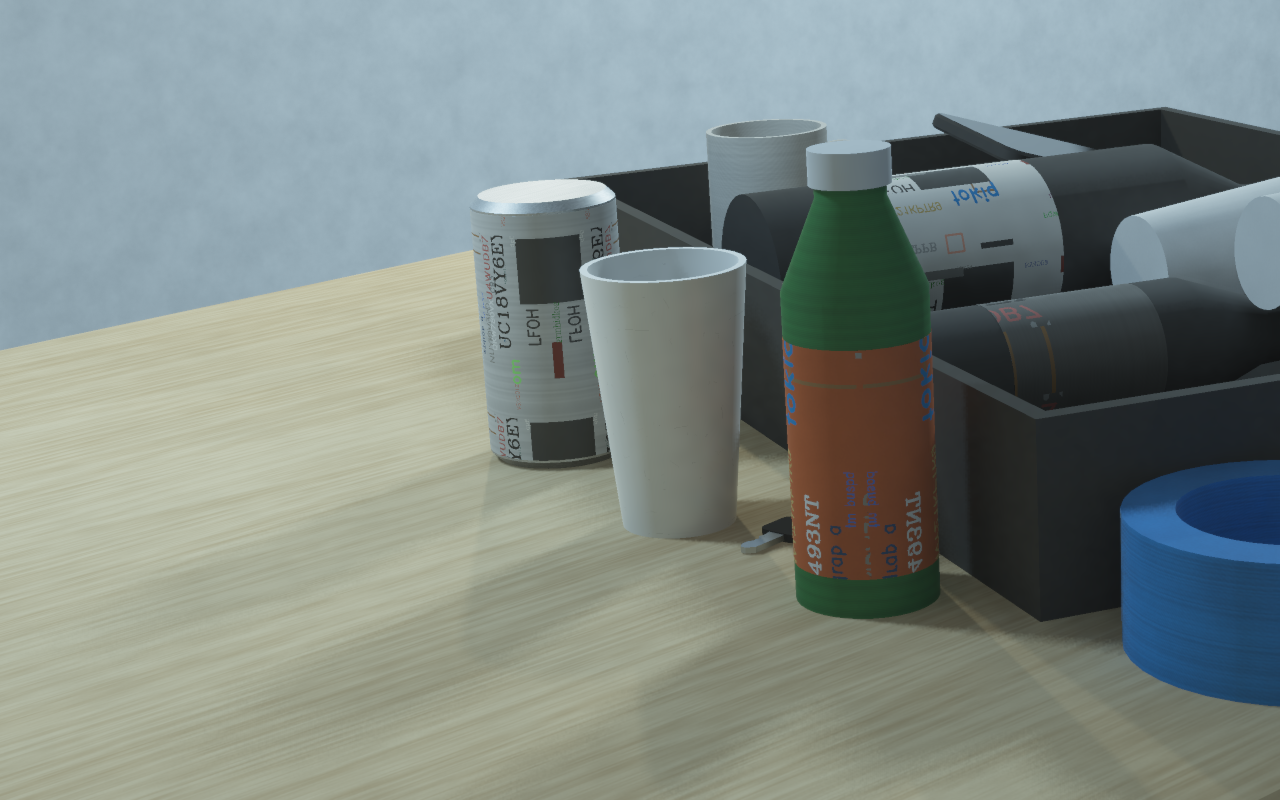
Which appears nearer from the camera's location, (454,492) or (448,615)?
(448,615)

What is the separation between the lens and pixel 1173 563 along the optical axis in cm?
75.0

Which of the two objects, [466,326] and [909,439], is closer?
[909,439]

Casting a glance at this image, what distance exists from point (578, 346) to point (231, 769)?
0.34 meters

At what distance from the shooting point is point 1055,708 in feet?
2.46

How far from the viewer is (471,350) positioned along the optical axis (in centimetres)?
128.3

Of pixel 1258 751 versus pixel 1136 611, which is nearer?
pixel 1258 751

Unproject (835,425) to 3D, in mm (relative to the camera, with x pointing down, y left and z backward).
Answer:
(9, -69, -823)

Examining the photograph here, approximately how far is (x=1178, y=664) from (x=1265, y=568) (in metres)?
0.05

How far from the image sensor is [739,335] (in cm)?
93.4

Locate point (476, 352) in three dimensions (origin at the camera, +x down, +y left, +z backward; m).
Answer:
(-0.026, 0.090, -1.277)

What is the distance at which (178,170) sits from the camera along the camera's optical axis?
3258 mm

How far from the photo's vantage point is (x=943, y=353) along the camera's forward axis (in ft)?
3.28

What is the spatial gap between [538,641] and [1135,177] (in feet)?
1.69

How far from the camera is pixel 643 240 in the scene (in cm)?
121.9

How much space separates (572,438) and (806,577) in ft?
0.72

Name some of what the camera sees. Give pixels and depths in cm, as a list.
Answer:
- cup (670, 383): 92.0 cm
- can (541, 318): 102.9 cm

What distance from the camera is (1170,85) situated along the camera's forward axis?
13.986ft
